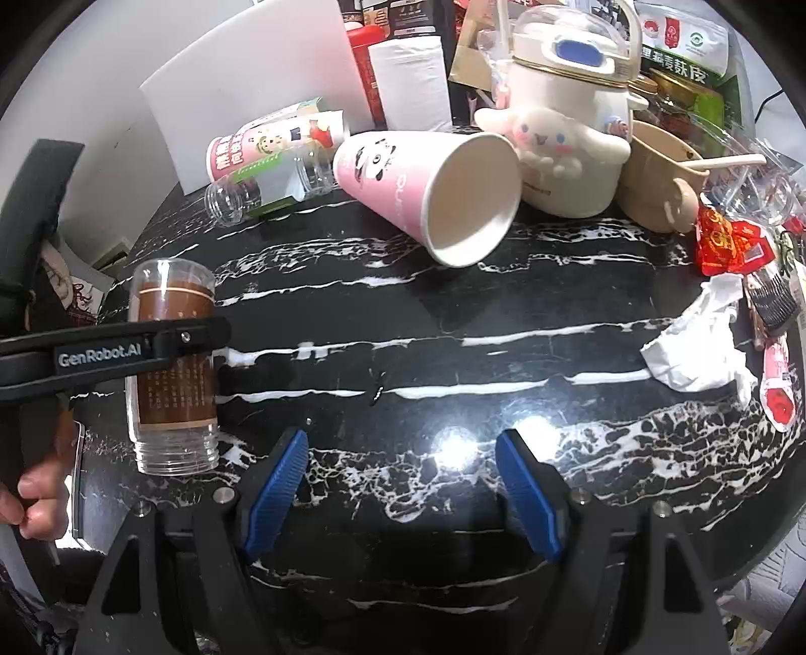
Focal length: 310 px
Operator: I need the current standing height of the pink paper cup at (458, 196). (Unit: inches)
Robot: Its top is 3 inches up.
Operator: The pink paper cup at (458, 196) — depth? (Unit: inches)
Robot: Its depth is about 7 inches.
